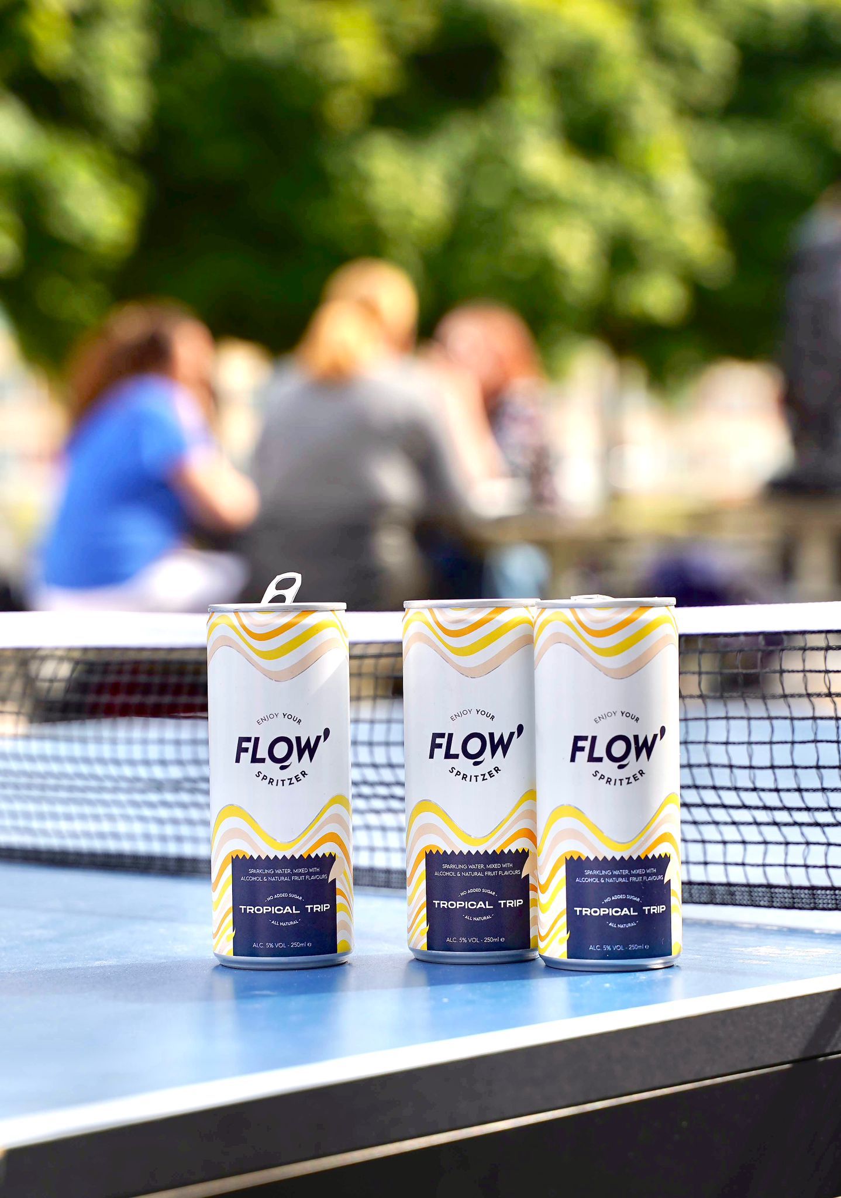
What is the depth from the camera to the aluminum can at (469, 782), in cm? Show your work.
Edges: (466, 600), (471, 964)
True span parallel to the image plane ~ 13.3 cm
Span in pixels = sqrt((471 - 466)**2 + (964 - 600)**2) = 364 px
Focal length ~ 4500 px
Distance from the camera = focal length * true span / span in pixels = 4500 * 13.3 / 364 = 164.4 cm
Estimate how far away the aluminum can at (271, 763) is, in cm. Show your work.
Edges: (276, 604), (284, 968)
True span parallel to the image plane ~ 13.4 cm
Span in pixels = sqrt((284 - 276)**2 + (968 - 604)**2) = 364 px
Distance from the camera = focal length * true span / span in pixels = 4500 * 13.4 / 364 = 165.7 cm
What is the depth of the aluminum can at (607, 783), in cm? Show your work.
Edges: (605, 599), (610, 969)
True span parallel to the image plane ~ 13.4 cm
Span in pixels = sqrt((610 - 605)**2 + (969 - 599)**2) = 370 px
Distance from the camera = focal length * true span / span in pixels = 4500 * 13.4 / 370 = 163.0 cm
